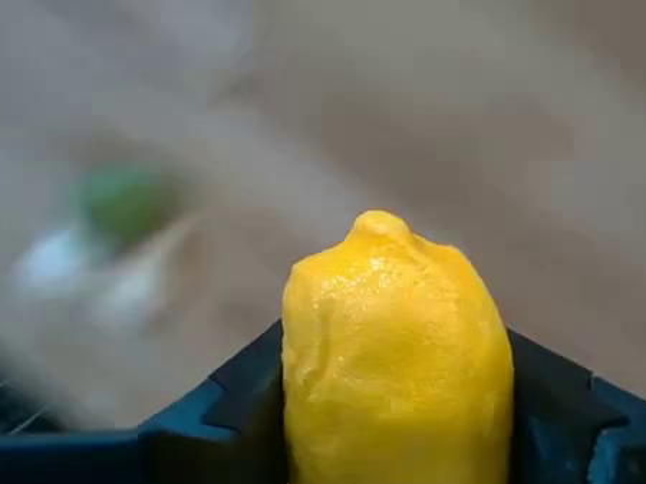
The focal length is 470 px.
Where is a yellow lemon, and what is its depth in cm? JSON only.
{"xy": [399, 365], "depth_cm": 7.3}
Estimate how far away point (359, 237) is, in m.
0.084
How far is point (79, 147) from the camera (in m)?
0.295
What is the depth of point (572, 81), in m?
0.192
